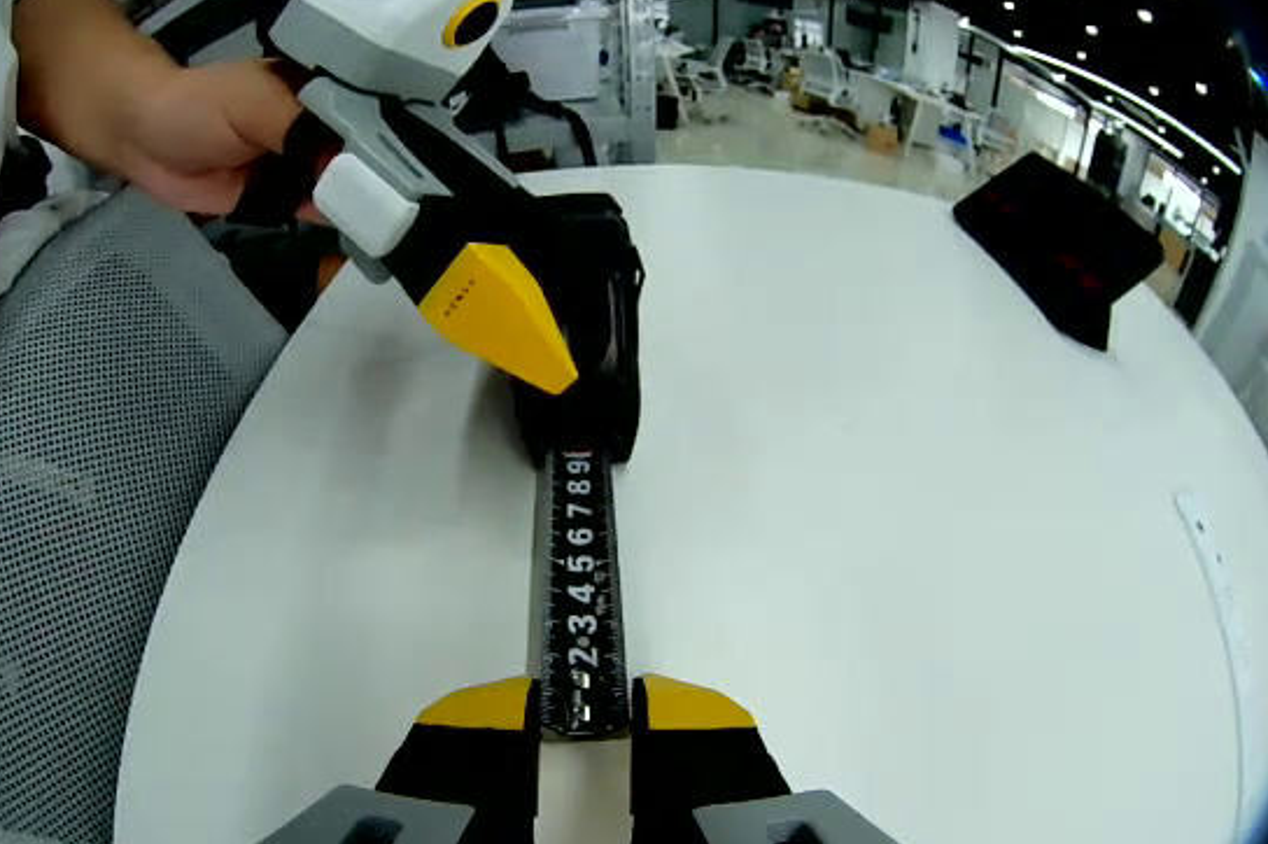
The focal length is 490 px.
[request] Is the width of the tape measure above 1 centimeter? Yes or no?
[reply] yes
